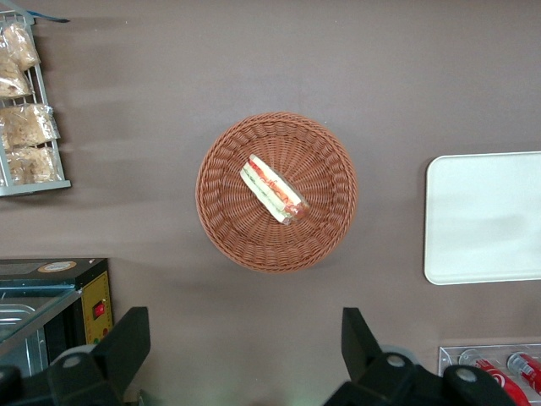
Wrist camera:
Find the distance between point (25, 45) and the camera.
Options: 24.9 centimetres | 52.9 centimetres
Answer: 52.9 centimetres
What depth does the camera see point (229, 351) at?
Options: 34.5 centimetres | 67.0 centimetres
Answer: 67.0 centimetres
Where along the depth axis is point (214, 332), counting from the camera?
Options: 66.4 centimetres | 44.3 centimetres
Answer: 66.4 centimetres
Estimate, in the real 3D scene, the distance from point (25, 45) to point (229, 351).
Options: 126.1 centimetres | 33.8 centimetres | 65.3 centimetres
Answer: 65.3 centimetres
